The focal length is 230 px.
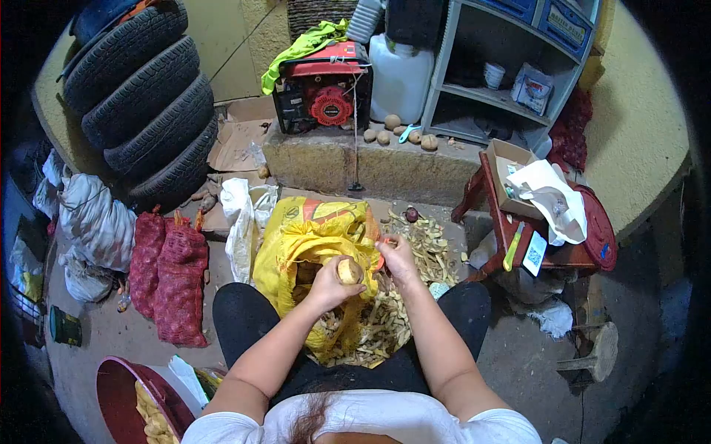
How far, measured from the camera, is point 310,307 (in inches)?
13.74

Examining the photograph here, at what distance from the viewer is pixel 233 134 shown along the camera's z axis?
3.733 feet

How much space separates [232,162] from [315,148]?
0.495m

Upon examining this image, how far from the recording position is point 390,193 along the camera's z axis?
1069 mm

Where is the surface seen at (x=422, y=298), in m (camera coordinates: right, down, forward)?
(0.119, 0.125, 0.364)

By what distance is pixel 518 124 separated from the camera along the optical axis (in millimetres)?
806

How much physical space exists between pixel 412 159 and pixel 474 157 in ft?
0.874

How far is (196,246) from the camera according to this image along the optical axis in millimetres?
828

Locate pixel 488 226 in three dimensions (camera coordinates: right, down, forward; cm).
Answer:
(72.5, 0.4, 105.6)

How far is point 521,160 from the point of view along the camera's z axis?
693mm

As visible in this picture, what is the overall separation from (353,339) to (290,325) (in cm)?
44.0

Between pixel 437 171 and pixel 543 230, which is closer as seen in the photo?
pixel 543 230

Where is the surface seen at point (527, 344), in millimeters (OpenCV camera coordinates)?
(839, 567, 732)

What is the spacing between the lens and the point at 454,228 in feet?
3.385

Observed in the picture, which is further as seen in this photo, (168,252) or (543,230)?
(168,252)

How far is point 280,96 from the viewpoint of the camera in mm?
720

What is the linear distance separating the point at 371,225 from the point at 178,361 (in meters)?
0.828

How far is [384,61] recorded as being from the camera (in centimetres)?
65.2

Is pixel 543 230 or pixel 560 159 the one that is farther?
pixel 560 159

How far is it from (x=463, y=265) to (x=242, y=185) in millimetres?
984

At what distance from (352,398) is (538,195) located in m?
0.722
